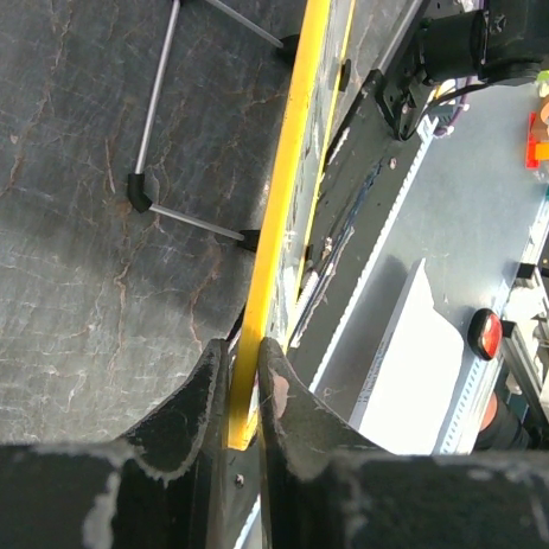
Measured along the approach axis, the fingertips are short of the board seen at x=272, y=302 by 0.007 m.
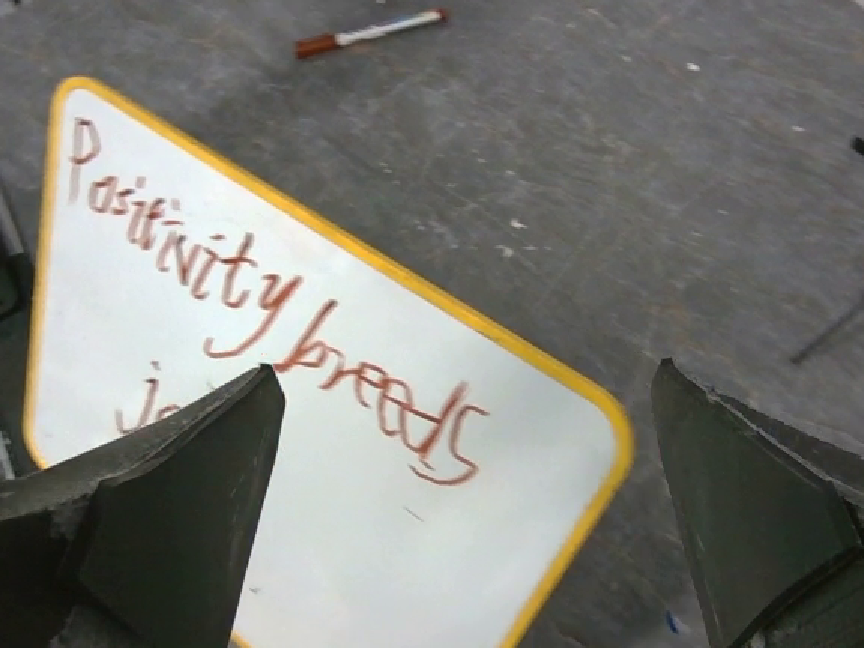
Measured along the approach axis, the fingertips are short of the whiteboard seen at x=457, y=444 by 0.053 m.
